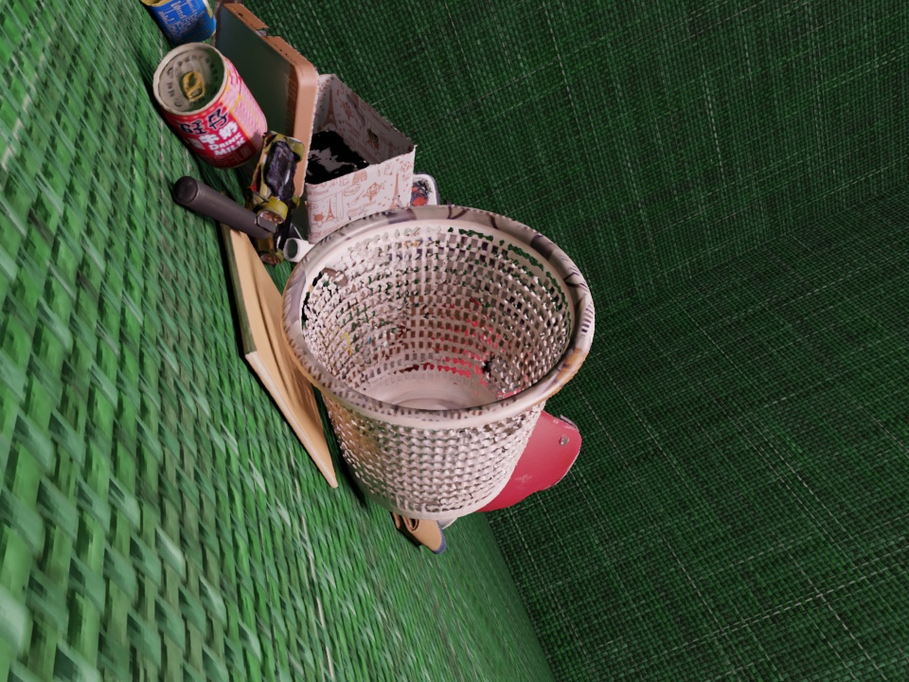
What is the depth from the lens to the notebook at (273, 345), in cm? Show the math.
Edges: (243, 234), (327, 481)
True size across the view ≈ 20.3 cm
Size in pixels = √((327 - 243)² + (481 - 234)²) = 261 px
Focal length ≈ 870 px
Depth = focal length · true size / size in pixels = 870 · 20.3 / 261 = 67.7 cm
